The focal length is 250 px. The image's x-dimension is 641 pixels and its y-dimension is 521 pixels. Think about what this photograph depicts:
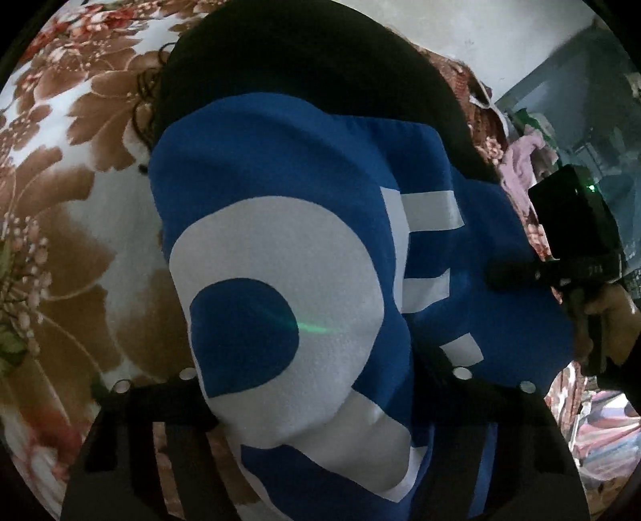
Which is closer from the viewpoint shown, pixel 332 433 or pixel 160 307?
pixel 332 433

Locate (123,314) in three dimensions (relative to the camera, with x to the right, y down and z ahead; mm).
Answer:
(-103, 25, 94)

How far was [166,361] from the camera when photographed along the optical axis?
0.10 meters

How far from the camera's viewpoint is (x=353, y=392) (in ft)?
0.22

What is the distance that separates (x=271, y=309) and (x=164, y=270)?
88 mm

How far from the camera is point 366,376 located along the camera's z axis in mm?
69

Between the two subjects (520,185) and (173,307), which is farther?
(520,185)

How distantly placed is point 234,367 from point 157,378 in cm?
6.8

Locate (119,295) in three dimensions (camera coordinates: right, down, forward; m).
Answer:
(-0.107, 0.016, 0.096)

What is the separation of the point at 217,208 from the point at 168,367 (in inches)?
3.38

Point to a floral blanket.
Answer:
(80, 200)

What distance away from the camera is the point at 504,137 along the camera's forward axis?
1.953 feet

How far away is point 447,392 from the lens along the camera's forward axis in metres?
0.07

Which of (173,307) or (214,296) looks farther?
(173,307)

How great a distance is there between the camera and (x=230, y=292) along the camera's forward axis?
0.212 ft

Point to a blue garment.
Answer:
[281, 180]

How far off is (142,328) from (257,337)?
82 mm

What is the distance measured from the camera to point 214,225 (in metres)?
0.07

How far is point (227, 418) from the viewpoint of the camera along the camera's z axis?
6.2 centimetres
